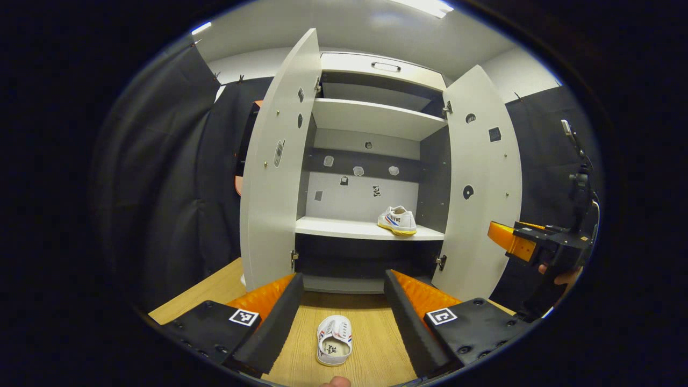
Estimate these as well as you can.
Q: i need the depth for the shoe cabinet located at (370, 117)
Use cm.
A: around 58cm
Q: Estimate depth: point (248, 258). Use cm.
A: around 20cm
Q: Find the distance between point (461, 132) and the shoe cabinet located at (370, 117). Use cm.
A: around 33cm
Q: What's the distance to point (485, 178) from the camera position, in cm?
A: around 31cm
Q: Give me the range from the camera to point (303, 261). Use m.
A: around 0.61m
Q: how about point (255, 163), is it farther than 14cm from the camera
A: yes
